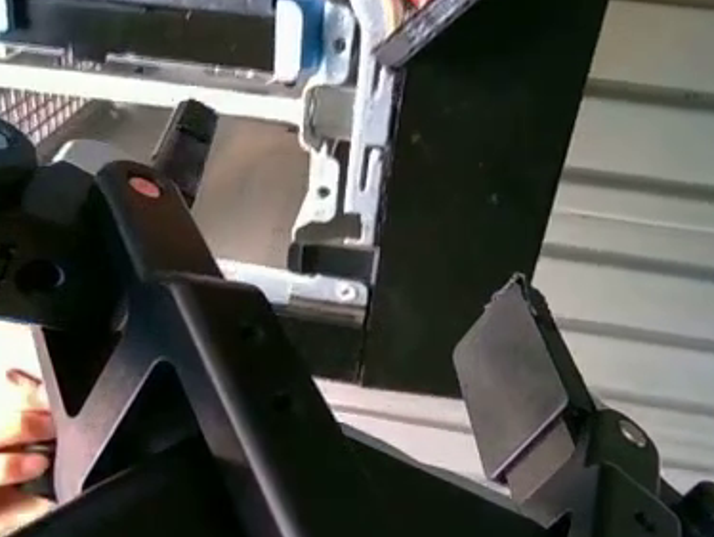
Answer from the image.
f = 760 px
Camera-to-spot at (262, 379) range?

0.081 m.

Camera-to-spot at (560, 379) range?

0.129 m.

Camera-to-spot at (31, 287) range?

0.099 m.

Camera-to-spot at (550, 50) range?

0.147 m.

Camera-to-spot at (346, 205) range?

0.175 m.

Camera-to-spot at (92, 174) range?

0.113 m.

